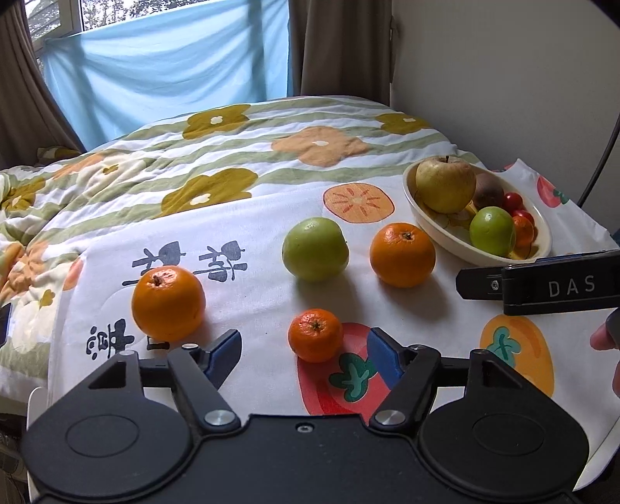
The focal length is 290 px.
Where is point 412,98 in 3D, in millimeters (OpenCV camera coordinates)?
(519, -823, 1148)

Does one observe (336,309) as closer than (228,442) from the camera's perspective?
No

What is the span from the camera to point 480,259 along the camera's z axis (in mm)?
232

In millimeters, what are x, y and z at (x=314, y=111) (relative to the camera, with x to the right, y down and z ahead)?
(35, -609, 998)

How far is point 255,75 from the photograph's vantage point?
124.9 cm

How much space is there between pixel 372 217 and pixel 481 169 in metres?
0.197

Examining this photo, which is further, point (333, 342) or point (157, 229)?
point (157, 229)

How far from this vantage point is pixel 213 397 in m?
0.070

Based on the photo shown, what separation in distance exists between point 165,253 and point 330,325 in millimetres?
190

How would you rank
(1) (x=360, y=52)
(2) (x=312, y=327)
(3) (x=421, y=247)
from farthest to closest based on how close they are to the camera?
(1) (x=360, y=52)
(3) (x=421, y=247)
(2) (x=312, y=327)

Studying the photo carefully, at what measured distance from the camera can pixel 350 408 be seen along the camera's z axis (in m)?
0.177

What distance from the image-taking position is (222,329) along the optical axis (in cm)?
21.8

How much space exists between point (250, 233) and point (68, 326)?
0.216 m

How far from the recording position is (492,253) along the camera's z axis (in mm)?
234

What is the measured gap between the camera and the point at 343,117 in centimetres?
97.4

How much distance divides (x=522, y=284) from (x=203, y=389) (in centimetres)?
12.7

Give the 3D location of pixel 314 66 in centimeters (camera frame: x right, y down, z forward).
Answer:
(4.9, -98.6, 115.7)

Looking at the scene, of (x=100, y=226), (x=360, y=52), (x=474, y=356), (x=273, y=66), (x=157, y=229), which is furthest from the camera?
(x=273, y=66)

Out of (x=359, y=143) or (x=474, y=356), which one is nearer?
(x=474, y=356)

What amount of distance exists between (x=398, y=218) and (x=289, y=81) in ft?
4.448

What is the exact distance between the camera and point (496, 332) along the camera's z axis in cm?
20.8

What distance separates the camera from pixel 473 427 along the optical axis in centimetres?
5.2

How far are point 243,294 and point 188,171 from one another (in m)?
0.655
